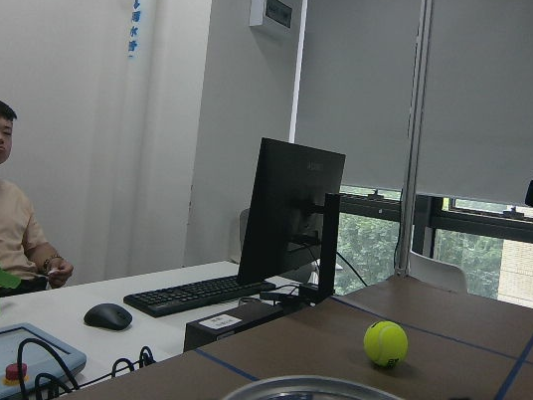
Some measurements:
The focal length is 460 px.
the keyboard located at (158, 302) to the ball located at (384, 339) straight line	0.656 metres
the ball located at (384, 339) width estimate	0.068 metres
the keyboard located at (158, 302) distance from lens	1.149 metres
